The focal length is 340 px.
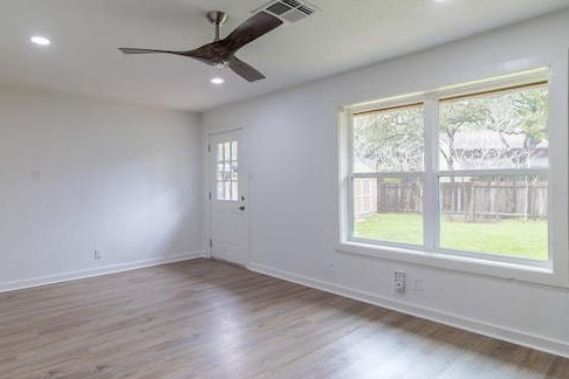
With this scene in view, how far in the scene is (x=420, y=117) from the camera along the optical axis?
11.4ft

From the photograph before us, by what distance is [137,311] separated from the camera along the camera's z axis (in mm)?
3299

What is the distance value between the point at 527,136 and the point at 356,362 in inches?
87.6

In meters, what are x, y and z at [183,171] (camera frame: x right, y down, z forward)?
(-1.71, -0.30, 5.60)

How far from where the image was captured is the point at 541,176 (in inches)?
111

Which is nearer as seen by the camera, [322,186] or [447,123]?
[447,123]

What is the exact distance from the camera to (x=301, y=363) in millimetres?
2413

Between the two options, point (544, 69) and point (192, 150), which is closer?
point (544, 69)

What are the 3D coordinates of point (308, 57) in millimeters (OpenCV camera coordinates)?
(221, -1272, 3325)

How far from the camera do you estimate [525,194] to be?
2.91m

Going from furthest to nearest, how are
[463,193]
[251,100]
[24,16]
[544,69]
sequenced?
1. [251,100]
2. [463,193]
3. [544,69]
4. [24,16]

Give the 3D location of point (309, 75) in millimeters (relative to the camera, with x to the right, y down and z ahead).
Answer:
(272, -1295, 3906)

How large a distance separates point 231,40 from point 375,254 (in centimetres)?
253

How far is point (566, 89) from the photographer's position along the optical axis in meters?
2.59

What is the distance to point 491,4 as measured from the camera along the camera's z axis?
2.45 metres

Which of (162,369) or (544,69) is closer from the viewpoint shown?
(162,369)

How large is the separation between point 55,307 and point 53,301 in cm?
23

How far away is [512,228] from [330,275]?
6.01 feet

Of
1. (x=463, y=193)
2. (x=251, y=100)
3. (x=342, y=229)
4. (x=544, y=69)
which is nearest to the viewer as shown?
(x=544, y=69)

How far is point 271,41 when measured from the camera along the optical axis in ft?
9.47

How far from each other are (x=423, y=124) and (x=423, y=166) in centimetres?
41

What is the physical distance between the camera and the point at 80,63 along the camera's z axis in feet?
10.6

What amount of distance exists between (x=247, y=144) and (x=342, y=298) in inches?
99.6
